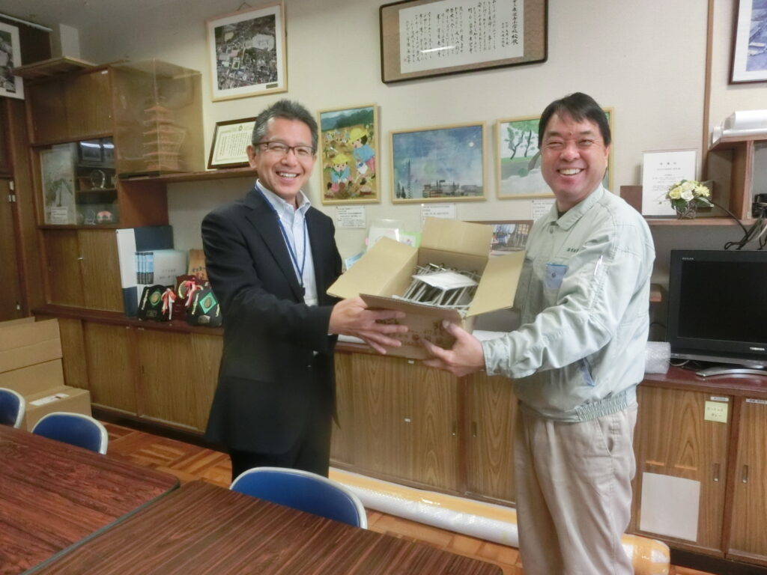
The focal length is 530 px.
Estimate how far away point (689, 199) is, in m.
2.01
